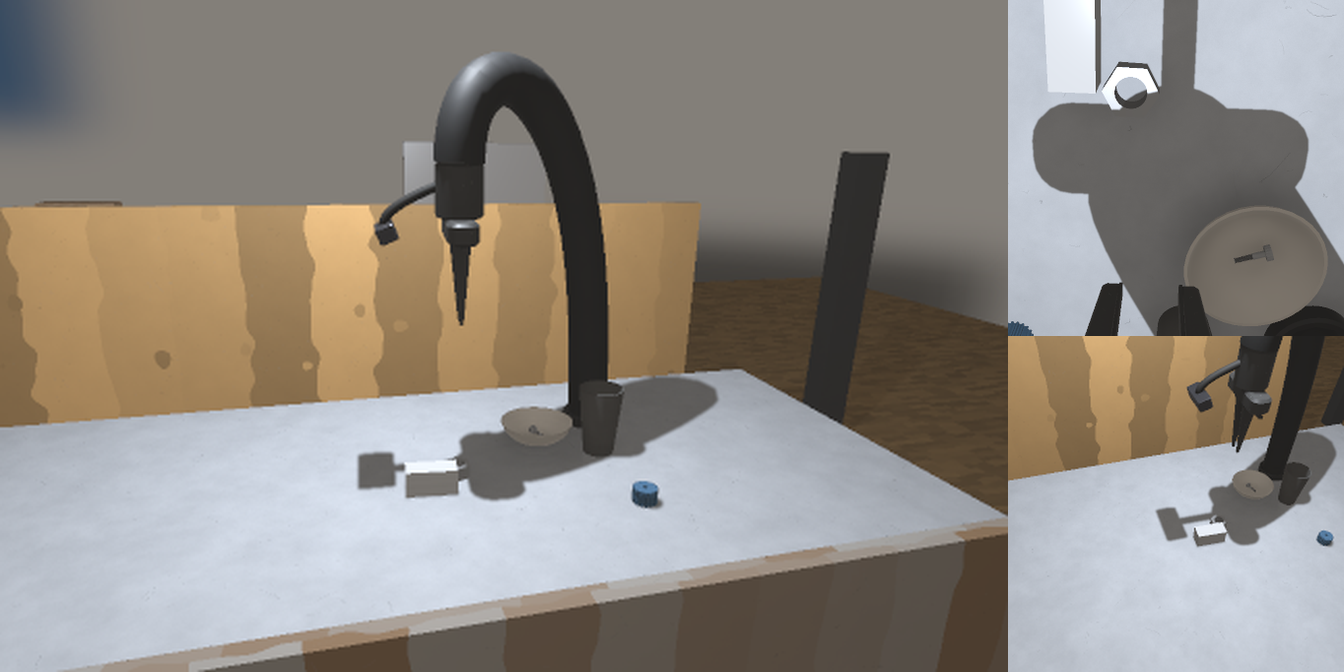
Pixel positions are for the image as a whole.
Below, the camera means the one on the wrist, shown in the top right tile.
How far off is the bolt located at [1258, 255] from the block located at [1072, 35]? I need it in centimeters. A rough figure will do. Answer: 25 centimeters
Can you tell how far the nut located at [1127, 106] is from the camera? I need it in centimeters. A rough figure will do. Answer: 36 centimeters
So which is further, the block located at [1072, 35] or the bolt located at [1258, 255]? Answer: The bolt
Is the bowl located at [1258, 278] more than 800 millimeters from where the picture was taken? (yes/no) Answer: No
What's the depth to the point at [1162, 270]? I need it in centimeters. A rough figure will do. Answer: 44 centimeters
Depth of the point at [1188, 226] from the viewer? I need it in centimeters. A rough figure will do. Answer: 42 centimeters
